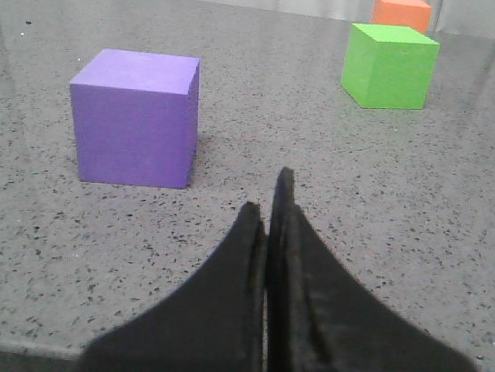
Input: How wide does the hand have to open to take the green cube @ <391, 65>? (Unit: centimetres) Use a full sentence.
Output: From the image, the width of the green cube @ <391, 65> is estimated at 8.1 centimetres.
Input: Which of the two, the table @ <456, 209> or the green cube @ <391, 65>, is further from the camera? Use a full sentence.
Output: Ranking the table and the green cube @ <391, 65> by depth, the farther comes out as the green cube.
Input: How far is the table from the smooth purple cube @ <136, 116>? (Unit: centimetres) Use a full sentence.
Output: Taking depth into account, the table and the smooth purple cube @ <136, 116> are 19.6 centimetres apart.
